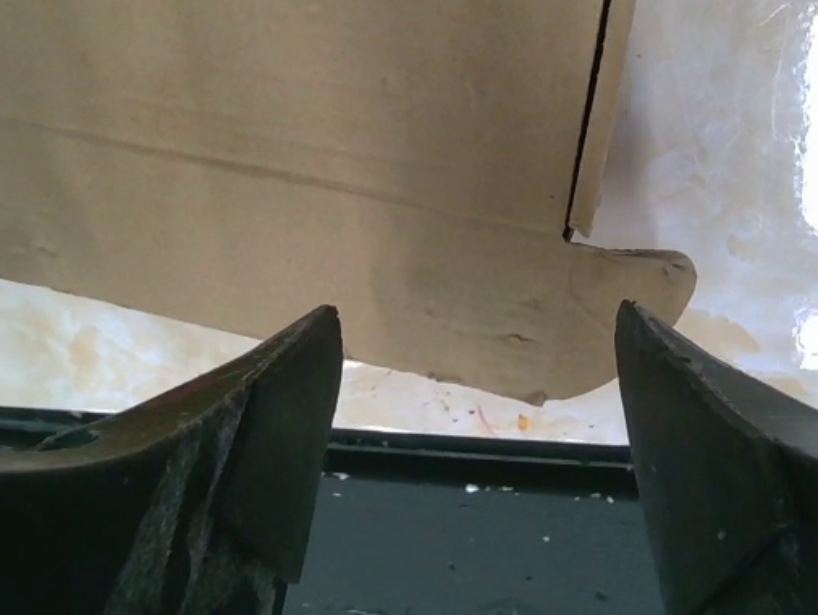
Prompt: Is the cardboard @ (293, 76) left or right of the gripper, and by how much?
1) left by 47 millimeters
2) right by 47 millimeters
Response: 1

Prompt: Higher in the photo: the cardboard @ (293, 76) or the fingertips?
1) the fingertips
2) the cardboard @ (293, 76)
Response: 2

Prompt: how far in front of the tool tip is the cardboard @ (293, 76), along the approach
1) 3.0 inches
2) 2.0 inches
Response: 2

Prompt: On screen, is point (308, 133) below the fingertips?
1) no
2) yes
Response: 1

